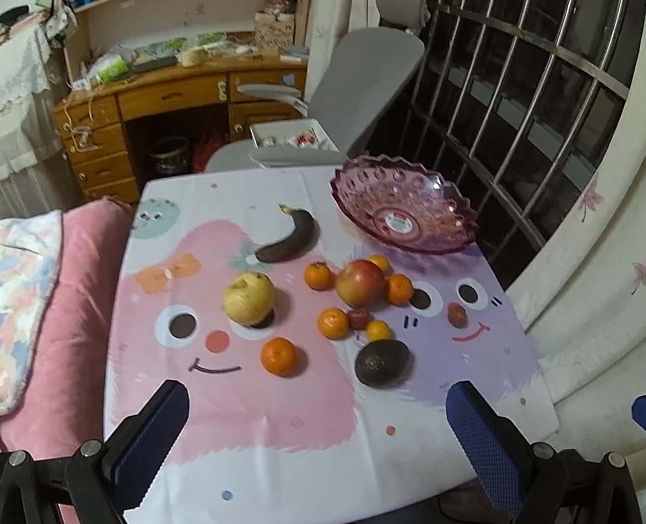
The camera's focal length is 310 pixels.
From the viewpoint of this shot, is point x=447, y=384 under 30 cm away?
No
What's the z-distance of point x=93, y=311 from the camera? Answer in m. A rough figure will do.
0.55 m
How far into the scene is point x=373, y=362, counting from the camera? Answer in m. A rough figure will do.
0.37 m
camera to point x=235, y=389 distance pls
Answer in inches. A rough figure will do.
14 in
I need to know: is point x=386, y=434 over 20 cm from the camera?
Yes
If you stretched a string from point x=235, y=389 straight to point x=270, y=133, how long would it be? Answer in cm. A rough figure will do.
96 cm
